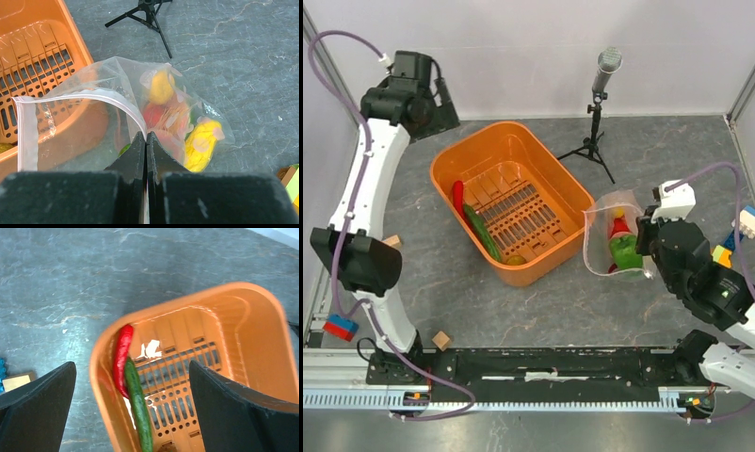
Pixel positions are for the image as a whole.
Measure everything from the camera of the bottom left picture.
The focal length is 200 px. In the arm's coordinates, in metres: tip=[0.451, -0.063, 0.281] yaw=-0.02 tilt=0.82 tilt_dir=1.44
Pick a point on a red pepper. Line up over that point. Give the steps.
Red pepper: at (122, 359)
Going straight down, the gripper lands at: (118, 341)
Error right in the picture: about 0.006 m
Error up in the picture: about -0.032 m
Picture right, in the arm's axes = (cos(yaw), sin(yaw)) = (cos(-0.02), sin(-0.02)) = (1.000, -0.020)
Picture up, in the arm's axes = (-sin(yaw), cos(yaw)) = (0.020, 1.000)
Move = error right * picture right + error up * picture up = 0.006 * (1.000, -0.020) + (-0.032) * (0.020, 1.000) = (0.005, -0.032) m
Goal = tip + move = (0.451, -0.063) + (0.005, -0.032) = (0.456, -0.095) m
Distance to move = sqrt(0.005^2 + (-0.032)^2) = 0.032 m
Lined up before moving (within 0.02 m)? 0.032 >= 0.02, so no
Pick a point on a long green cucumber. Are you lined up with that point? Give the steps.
Long green cucumber: at (138, 405)
Going straight down, the gripper lands at: (118, 341)
Error right in the picture: about 0.034 m
Error up in the picture: about -0.121 m
Picture right, in the arm's axes = (cos(yaw), sin(yaw)) = (cos(-0.02), sin(-0.02)) = (1.000, -0.020)
Picture up, in the arm's axes = (-sin(yaw), cos(yaw)) = (0.020, 1.000)
Move = error right * picture right + error up * picture up = 0.034 * (1.000, -0.020) + (-0.121) * (0.020, 1.000) = (0.032, -0.122) m
Goal = tip + move = (0.451, -0.063) + (0.032, -0.122) = (0.483, -0.185) m
Distance to move = sqrt(0.032^2 + (-0.122)^2) = 0.126 m
Lined up (within 0.02 m)? 0.126 >= 0.02, so no
